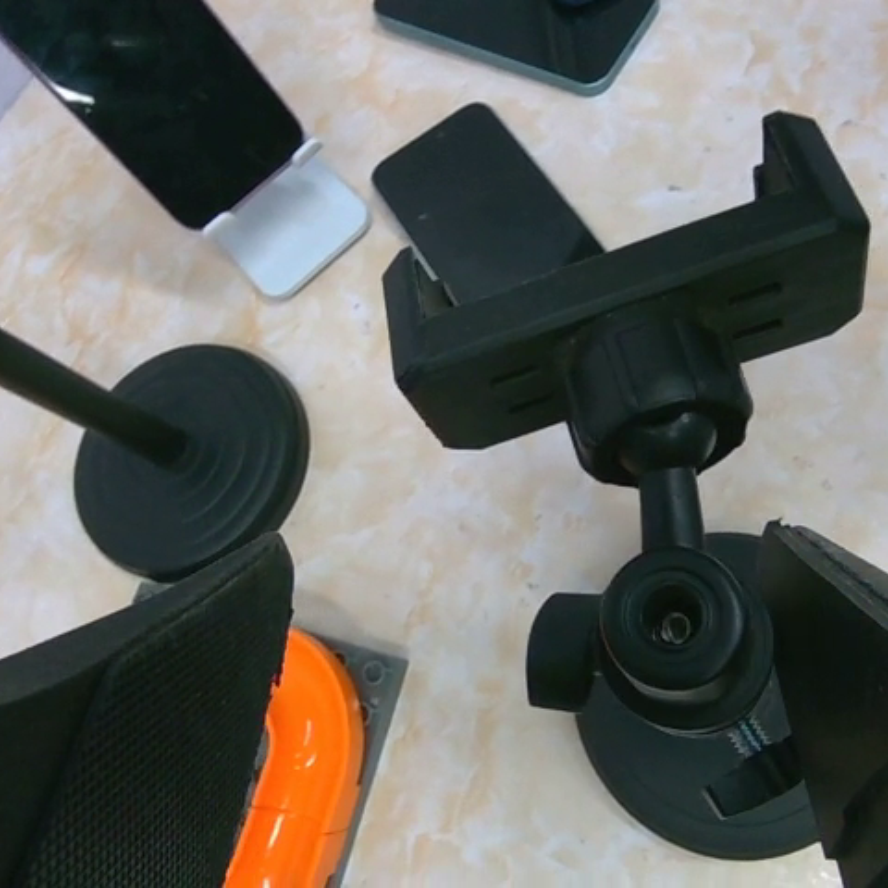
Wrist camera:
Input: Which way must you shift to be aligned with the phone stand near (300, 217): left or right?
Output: left
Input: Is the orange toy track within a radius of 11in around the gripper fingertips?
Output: yep
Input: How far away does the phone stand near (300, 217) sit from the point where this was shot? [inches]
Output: 15.7
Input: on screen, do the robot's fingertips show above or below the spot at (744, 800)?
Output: above
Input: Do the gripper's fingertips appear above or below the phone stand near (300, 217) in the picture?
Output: below
